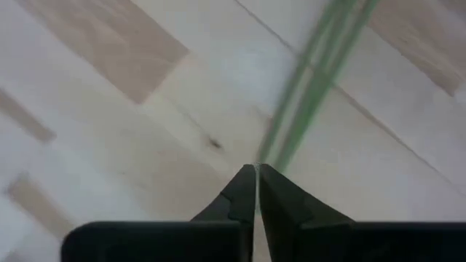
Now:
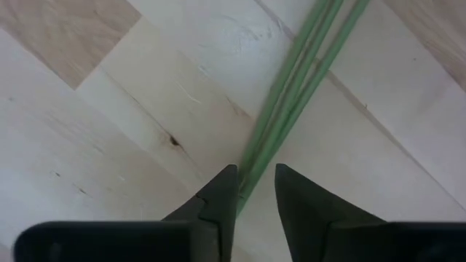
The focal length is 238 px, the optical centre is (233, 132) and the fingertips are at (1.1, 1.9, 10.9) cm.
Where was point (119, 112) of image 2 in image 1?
[172, 123]
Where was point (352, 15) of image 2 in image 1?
[348, 40]
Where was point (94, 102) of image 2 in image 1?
[153, 116]
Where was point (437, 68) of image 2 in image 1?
[424, 78]
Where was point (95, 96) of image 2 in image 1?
[154, 111]
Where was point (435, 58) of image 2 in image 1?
[421, 70]
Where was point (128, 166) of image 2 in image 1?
[179, 165]
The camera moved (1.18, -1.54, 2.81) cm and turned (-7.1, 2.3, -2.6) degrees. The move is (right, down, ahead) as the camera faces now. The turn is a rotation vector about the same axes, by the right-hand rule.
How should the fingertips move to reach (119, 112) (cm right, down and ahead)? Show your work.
Same point in image 1: (172, 123)
Lens distortion: small
With the camera's turn undone = (172, 123) rotated by (7.1, -2.3, 2.6) degrees = (162, 90)
Disparity in x = 162 - 119 = 43 px
Pixels from centre = 162 - 233 = -71 px
Depth = (focal length · move right - pixels from centre · move ahead) / disparity = (238 · 1.18 - (-71) · 2.81) / 43 = (280.84 - (-199.51)) / 43 = 480.35 / 43 = 11.2 cm
Right of the camera = (x - centre x) · depth / focal length = (119 - 233) · 11.2 / 238 = -5.4 cm
Down from the camera = (y - centre y) · depth / focal length = (112 - 132) · 11.2 / 238 = -0.9 cm
From the fingertips = (right, down, depth) - fingertips = (-5.4, -0.9, 11.2) - (1.1, 1.9, 10.9) = (-6.5, -2.8, 0.3) cm
Would closing now pinch that exact spot? no
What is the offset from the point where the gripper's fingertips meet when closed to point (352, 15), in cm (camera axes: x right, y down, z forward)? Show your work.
Same point in image 1: (348, 40)
Lens distortion: small
With the camera's turn undone = (348, 40) rotated by (7.1, -2.3, 2.6) degrees = (347, 12)
Disparity in x = 347 - 352 = -5 px, too small to triangulate
Depth by eye ≈ 11.6 cm
Right of the camera = (x - centre x) · depth / focal length = (352 - 233) · 11.6 / 238 = 5.8 cm
Down from the camera = (y - centre y) · depth / focal length = (15 - 132) · 11.6 / 238 = -5.7 cm
From the fingertips = (right, down, depth) - fingertips = (5.8, -5.7, 11.6) - (1.1, 1.9, 10.9) = (4.7, -7.6, 0.7) cm
Would closing now pinch that exact spot? no
